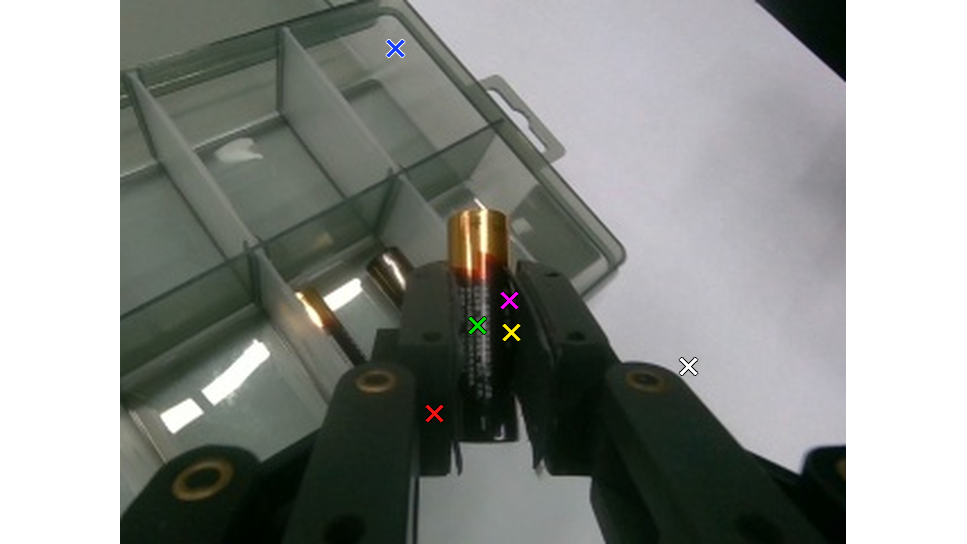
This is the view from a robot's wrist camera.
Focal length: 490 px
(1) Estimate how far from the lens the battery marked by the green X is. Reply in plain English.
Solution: Approximately 9.5 centimetres.
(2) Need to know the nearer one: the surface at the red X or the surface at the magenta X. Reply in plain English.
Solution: The surface at the red X, I think.
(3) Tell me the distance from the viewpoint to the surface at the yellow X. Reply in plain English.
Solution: About 9.6 centimetres.
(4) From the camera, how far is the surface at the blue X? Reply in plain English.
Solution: Its depth is about 19.2 centimetres.
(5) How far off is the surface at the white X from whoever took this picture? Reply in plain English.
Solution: About 21.4 centimetres.
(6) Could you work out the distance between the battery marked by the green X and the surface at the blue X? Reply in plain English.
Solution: Somewhere around 14.2 centimetres.
